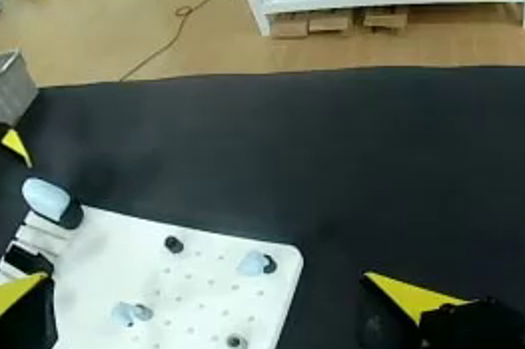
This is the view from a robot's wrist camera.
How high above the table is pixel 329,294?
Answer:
Its height is 0.0 in.
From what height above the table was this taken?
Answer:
It's 10.7 in up.
